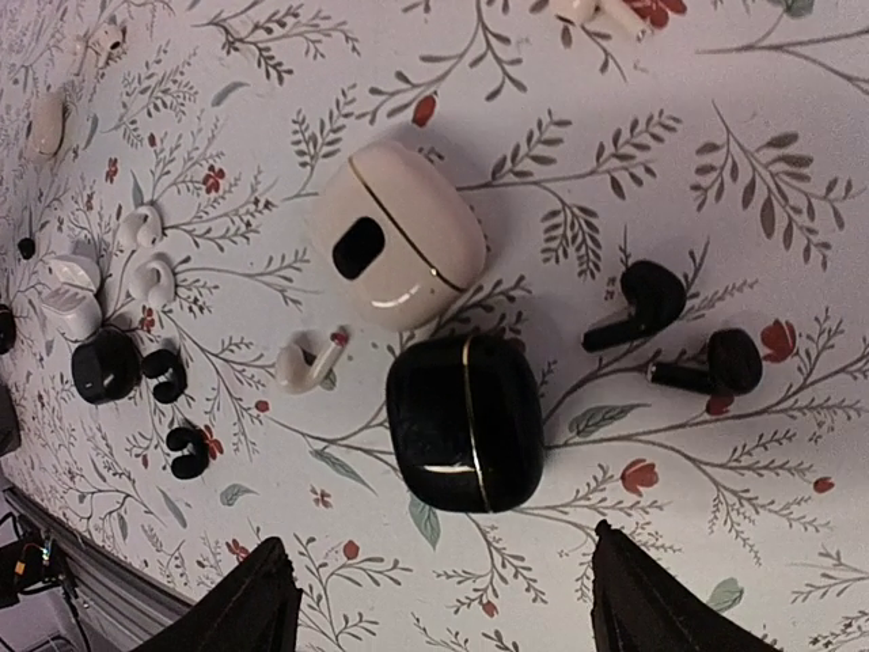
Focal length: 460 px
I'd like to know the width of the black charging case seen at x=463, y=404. 4.3 centimetres.
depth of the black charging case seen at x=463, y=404 11.9 centimetres.
